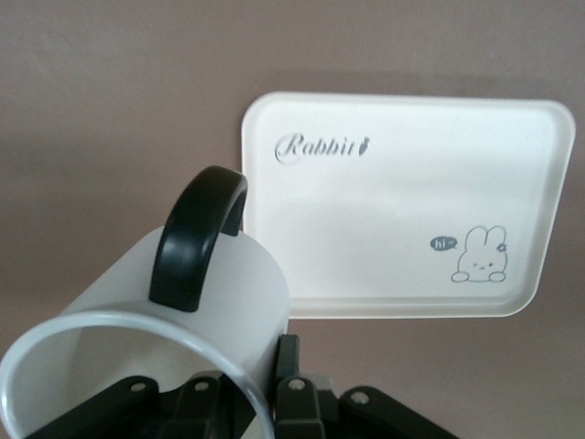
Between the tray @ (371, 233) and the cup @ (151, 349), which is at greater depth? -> The tray, it's more distant.
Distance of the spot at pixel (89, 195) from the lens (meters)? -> The depth is 0.358 meters.
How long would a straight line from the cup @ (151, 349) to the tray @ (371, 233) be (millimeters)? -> ~250 millimeters
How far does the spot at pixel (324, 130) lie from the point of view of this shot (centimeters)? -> Depth: 34.7 centimeters.
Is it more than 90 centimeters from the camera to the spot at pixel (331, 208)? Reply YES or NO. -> NO.
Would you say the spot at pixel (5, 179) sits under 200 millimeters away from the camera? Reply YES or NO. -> NO.
